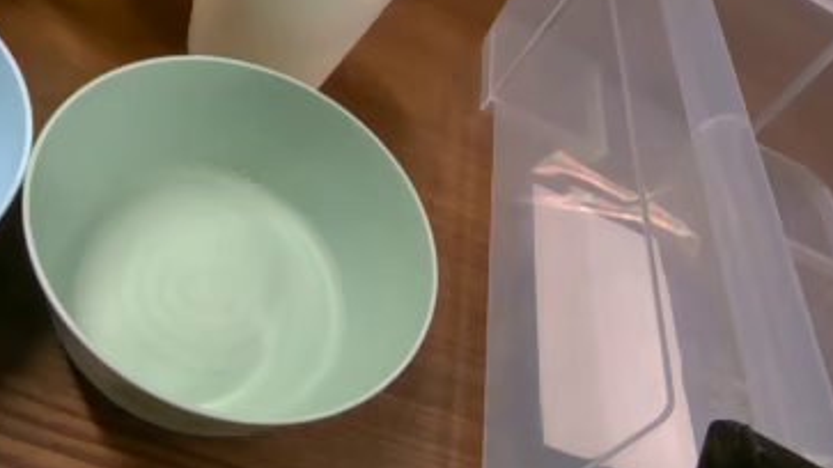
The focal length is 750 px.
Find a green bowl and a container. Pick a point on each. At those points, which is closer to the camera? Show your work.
Green bowl: pixel (232, 239), depth ≈ 25.3 cm
Container: pixel (779, 92), depth ≈ 41.5 cm
Compare the depths: 25.3 < 41.5
Closer to the camera: green bowl
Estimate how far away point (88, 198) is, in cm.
22.6
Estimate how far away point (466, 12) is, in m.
0.401
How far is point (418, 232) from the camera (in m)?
0.233
